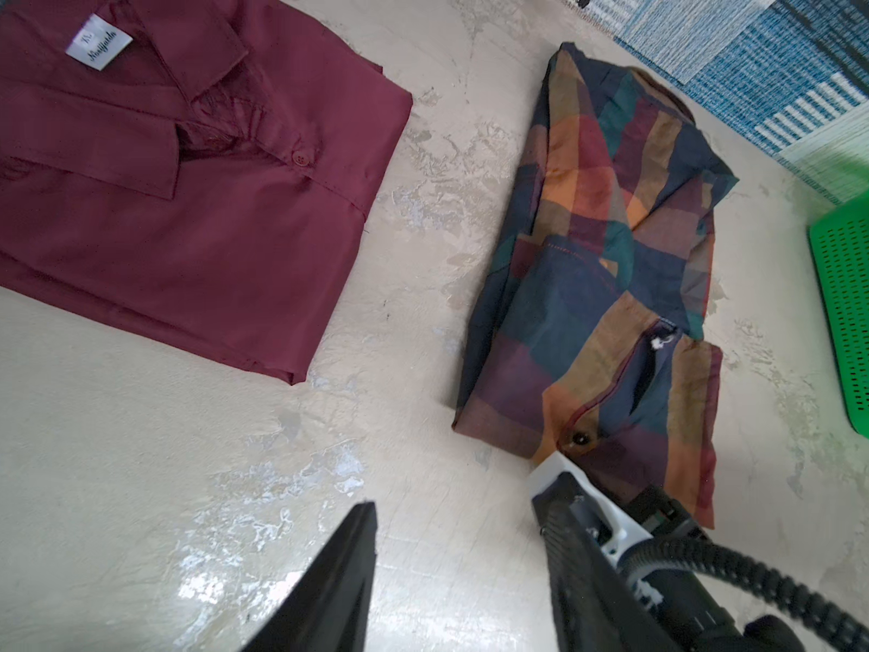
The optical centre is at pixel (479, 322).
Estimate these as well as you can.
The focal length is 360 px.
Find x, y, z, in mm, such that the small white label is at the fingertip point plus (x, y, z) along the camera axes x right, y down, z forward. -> (-240, -222, 148)
